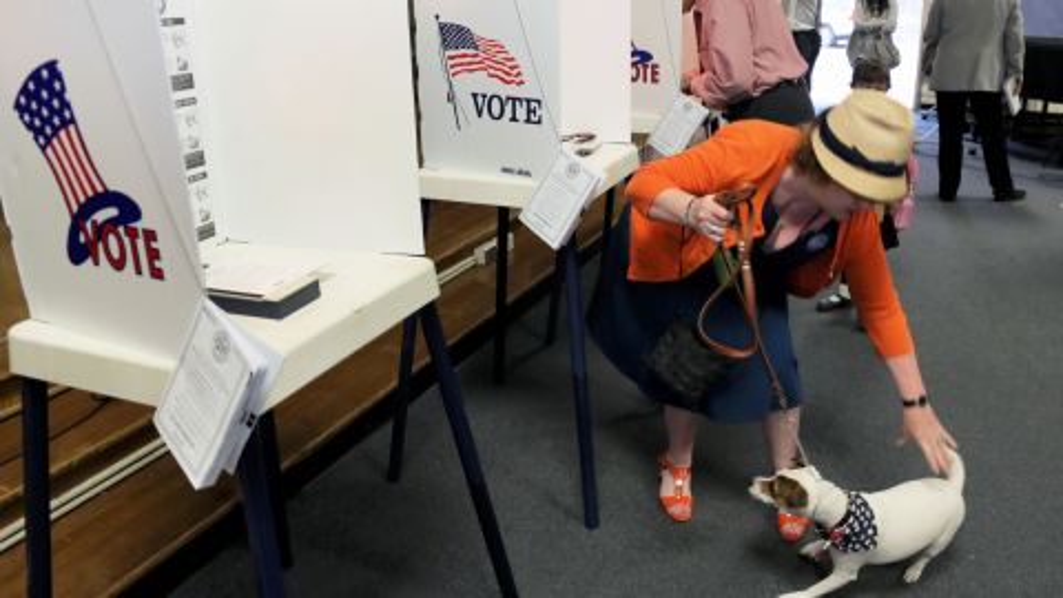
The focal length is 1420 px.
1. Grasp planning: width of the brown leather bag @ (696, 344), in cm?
Roughly 22.8 centimetres.
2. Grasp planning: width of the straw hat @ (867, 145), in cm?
Roughly 25.7 centimetres.
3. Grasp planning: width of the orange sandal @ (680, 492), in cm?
Roughly 8.8 centimetres.
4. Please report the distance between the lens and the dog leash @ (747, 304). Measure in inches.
The depth is 144.9 inches.
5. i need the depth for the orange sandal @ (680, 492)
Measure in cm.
The orange sandal @ (680, 492) sits about 416.3 centimetres away.
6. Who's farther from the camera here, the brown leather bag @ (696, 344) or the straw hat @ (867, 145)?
It would be the brown leather bag.
